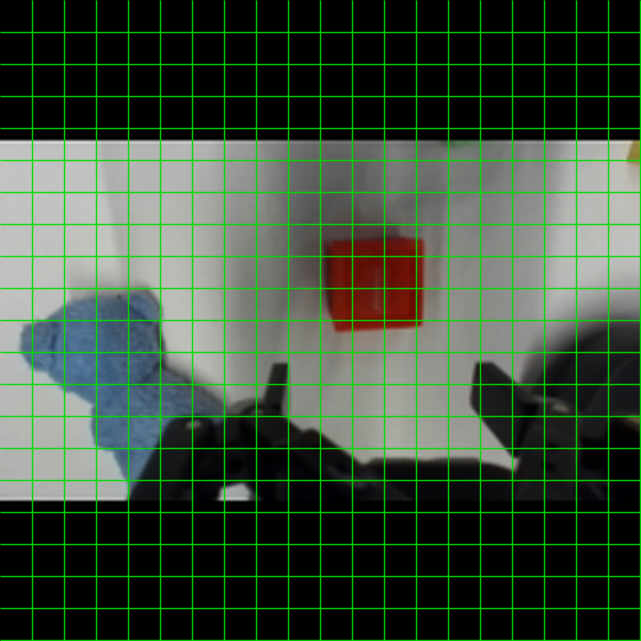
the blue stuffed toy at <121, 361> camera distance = 22.6 centimeters
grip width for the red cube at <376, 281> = 5.8 centimeters
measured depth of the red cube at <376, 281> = 20.8 centimeters
